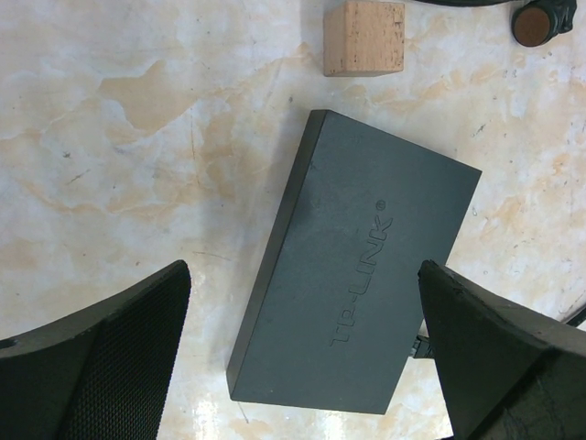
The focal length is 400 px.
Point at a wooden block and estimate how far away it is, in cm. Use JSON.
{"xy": [364, 23], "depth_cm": 17.7}
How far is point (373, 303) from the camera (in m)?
0.221
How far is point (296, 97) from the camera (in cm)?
20.6
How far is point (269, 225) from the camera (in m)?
0.219
